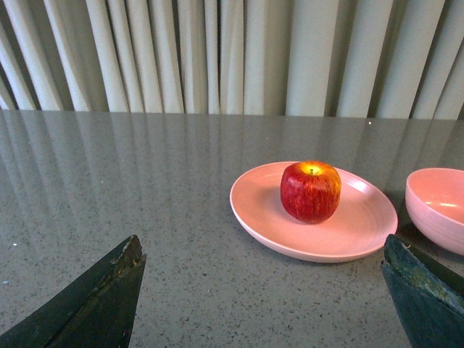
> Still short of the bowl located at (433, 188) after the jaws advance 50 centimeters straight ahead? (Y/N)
N
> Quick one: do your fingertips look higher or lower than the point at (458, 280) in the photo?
higher
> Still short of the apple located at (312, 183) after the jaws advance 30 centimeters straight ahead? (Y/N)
N
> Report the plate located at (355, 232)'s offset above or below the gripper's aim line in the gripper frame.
down by 15.2 centimeters
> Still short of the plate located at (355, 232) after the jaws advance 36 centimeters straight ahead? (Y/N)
N
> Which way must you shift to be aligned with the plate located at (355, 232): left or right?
right
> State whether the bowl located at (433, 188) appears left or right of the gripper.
right
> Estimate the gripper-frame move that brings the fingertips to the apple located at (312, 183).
right by 7.8 centimeters, down by 9.1 centimeters and forward by 19.0 centimeters
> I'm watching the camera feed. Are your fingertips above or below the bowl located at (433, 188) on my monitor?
below
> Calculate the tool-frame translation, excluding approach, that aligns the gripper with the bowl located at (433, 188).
right by 25.0 centimeters and down by 12.6 centimeters
